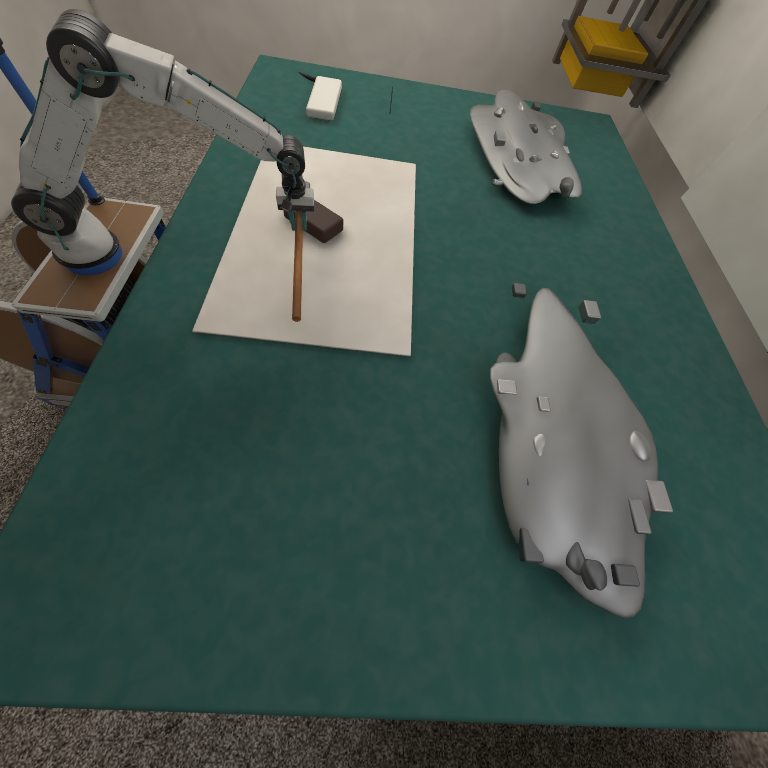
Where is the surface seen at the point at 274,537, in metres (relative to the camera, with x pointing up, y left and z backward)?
(-0.379, 0.270, -0.839)

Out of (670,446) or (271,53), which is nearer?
(670,446)

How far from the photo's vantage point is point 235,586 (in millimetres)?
784

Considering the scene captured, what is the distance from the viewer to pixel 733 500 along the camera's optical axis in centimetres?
102.5

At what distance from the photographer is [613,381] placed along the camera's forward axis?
42.11 inches

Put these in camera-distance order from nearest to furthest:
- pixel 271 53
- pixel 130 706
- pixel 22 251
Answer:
pixel 130 706 → pixel 22 251 → pixel 271 53

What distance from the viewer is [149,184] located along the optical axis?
98.86 inches

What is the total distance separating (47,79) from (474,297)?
4.039 ft

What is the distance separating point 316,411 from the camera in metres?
1.005

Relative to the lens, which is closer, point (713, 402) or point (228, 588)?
point (228, 588)

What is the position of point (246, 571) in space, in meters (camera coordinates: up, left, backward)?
(-0.441, 0.324, -0.800)

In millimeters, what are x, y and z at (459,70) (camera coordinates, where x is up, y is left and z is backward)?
(2644, -637, -2866)

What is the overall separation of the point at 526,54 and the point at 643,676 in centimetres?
392.2

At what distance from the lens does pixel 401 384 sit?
1.080 meters

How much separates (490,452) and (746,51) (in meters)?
2.352

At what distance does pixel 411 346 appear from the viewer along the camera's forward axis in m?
1.152

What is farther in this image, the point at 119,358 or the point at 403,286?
the point at 403,286

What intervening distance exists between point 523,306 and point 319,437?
2.976ft

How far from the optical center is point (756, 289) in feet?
4.222

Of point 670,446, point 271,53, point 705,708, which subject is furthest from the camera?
point 271,53

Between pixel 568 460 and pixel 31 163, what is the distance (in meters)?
1.530

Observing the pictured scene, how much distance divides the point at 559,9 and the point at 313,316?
3285 millimetres

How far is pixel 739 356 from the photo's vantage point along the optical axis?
6.671ft
